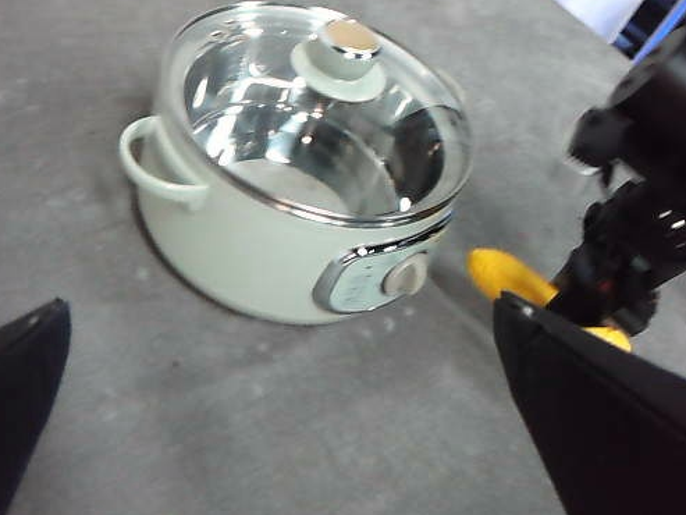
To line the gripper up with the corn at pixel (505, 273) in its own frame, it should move 17 cm to the right and 16 cm down.
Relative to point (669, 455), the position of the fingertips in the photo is higher.
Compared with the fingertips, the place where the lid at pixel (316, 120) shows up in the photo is higher.
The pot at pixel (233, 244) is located 28 cm from the end effector's fingertips.
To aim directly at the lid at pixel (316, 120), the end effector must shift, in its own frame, down.
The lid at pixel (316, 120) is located 44 cm from the end effector's fingertips.
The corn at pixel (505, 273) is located 41 cm from the end effector's fingertips.
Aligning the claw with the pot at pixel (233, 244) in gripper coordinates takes 3 cm to the left and 11 cm down.
